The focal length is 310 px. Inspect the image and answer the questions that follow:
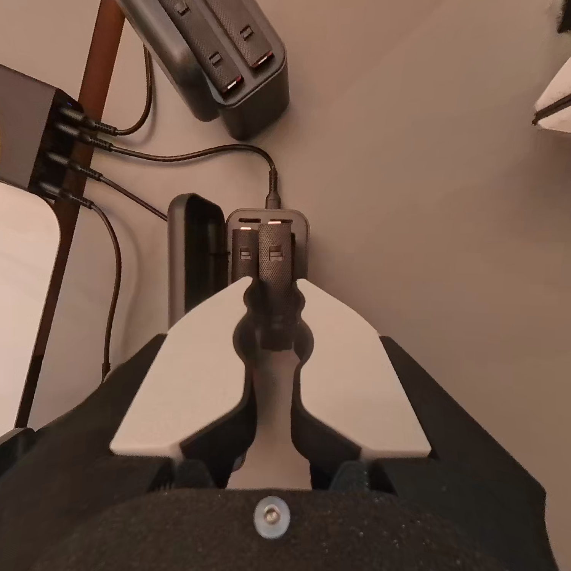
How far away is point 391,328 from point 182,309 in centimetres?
15.2

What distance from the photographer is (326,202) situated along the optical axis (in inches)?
8.74

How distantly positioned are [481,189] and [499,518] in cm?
21.8

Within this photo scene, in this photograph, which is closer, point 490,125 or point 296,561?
point 296,561

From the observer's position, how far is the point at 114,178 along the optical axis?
0.227 meters

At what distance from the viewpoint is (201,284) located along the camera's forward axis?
0.152 meters

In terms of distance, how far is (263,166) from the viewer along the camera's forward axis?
0.730 ft

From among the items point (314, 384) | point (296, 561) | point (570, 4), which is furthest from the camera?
point (570, 4)

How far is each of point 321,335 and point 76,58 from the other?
0.883 feet

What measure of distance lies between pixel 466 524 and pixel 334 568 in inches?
1.00

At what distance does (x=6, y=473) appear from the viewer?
0.558 feet

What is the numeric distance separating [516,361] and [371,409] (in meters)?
0.210

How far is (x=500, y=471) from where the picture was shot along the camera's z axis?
5.9 centimetres

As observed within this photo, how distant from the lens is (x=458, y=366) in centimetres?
22.3

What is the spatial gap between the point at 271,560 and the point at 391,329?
198mm

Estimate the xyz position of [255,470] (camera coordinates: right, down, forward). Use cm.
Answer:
(-2.5, 14.7, 23.2)

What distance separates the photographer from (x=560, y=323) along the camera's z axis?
0.718 ft

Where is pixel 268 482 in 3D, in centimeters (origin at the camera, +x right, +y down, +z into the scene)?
(-1.4, 15.7, 23.2)

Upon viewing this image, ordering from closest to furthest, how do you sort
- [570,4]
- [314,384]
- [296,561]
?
[296,561], [314,384], [570,4]

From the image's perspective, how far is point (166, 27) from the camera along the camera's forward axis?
0.131 meters

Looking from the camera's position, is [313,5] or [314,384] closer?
[314,384]

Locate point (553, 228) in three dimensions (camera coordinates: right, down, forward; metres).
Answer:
(0.180, -0.037, 0.217)
